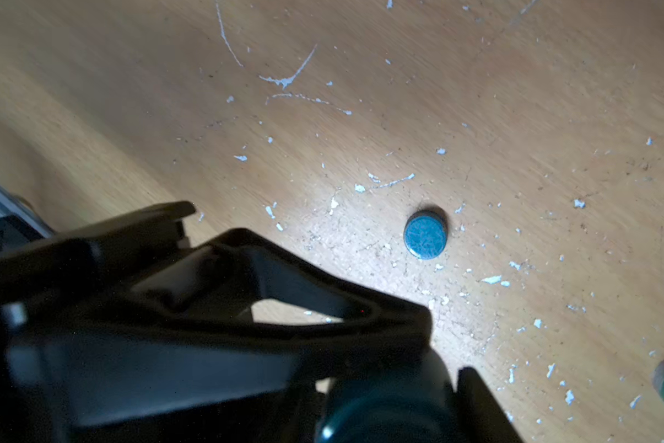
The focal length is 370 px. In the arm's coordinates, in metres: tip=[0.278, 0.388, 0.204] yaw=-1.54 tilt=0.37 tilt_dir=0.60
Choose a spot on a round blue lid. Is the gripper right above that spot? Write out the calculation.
Round blue lid: pixel (426, 228)
Going straight down, the gripper lands at: (378, 390)
Offset right in the picture ≈ -0.002 m
Offset up in the picture ≈ -0.011 m (measured parallel to the ground, though from here the point appears above the landing spot)
Picture right, in the arm's axes = (cos(yaw), sin(yaw)) = (cos(-1.54), sin(-1.54)) = (0.031, -1.000)
Picture up, in the arm's axes = (-sin(yaw), cos(yaw)) = (1.000, 0.031)
Move = offset right × picture right + offset up × picture up = -0.002 × (0.031, -1.000) + (-0.011) × (1.000, 0.031) = (-0.011, 0.002) m
New position = tip + move = (0.278, 0.388) + (-0.011, 0.002) = (0.267, 0.390) m
Length of the move = √((-0.011)² + 0.002²) = 0.011 m
Lined up (within 0.02 m)? 0.011 < 0.02, so yes
